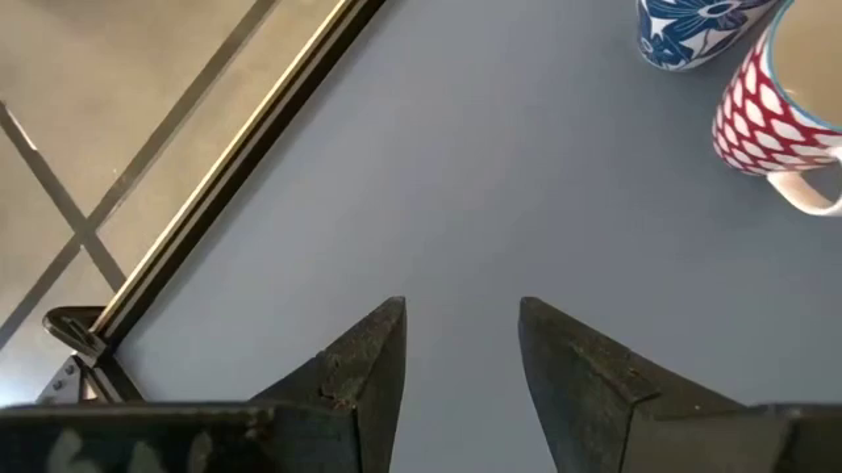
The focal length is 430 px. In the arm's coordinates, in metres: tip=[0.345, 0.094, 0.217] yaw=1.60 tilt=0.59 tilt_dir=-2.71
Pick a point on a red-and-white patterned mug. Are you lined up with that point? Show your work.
Red-and-white patterned mug: pixel (771, 112)
Going straight down, the gripper lands at: (514, 320)
Gap right in the image ≈ 0.135 m
Gap up in the image ≈ 0.100 m
Image right, in the arm's axes = (cos(yaw), sin(yaw)) = (cos(1.60), sin(1.60)) = (-0.029, 1.000)
Image up, in the arm's axes = (-sin(yaw), cos(yaw)) = (-1.000, -0.029)
Move = gap right · image right + gap up · image up = 0.135 · (-0.029, 1.000) + 0.100 · (-1.000, -0.029) = (-0.104, 0.132) m
Goal = tip + move = (0.345, 0.094) + (-0.104, 0.132) = (0.241, 0.226) m
Distance to move = √((-0.104)² + 0.132²) = 0.168 m
Lined up (within 0.02 m)? 0.168 ≥ 0.02, so no
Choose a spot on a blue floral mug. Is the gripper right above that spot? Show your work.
Blue floral mug: pixel (696, 24)
Going straight down, the gripper lands at: (514, 320)
Gap right in the image ≈ 0.117 m
Gap up in the image ≈ 0.172 m
Image right, in the arm's axes = (cos(yaw), sin(yaw)) = (cos(1.60), sin(1.60)) = (-0.029, 1.000)
Image up, in the arm's axes = (-sin(yaw), cos(yaw)) = (-1.000, -0.029)
Move = gap right · image right + gap up · image up = 0.117 · (-0.029, 1.000) + 0.172 · (-1.000, -0.029) = (-0.175, 0.112) m
Goal = tip + move = (0.345, 0.094) + (-0.175, 0.112) = (0.170, 0.206) m
Distance to move = √((-0.175)² + 0.112²) = 0.208 m
Lined up (within 0.02 m)? 0.208 ≥ 0.02, so no
